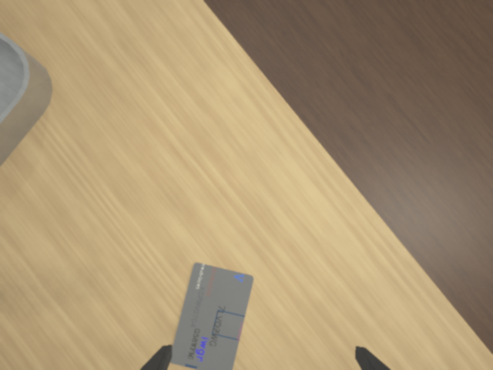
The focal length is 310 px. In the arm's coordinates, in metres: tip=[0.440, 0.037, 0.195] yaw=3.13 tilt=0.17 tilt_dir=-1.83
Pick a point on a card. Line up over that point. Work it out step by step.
Card: pixel (212, 318)
Going straight down, the gripper lands at: (248, 286)
Error right in the picture ~ -0.031 m
Error up in the picture ~ -0.027 m
Picture right, in the arm's axes = (cos(yaw), sin(yaw)) = (cos(3.13), sin(3.13)) = (-1.000, 0.012)
Picture up, in the arm's axes = (-sin(yaw), cos(yaw)) = (-0.012, -1.000)
Move = error right * picture right + error up * picture up = -0.031 * (-1.000, 0.012) + (-0.027) * (-0.012, -1.000) = (0.031, 0.027) m
Goal = tip + move = (0.440, 0.037) + (0.031, 0.027) = (0.471, 0.064) m
Length of the move = sqrt(0.031**2 + 0.027**2) = 0.041 m
Lined up to begin with (within 0.02 m)? 0.041 >= 0.02, so no
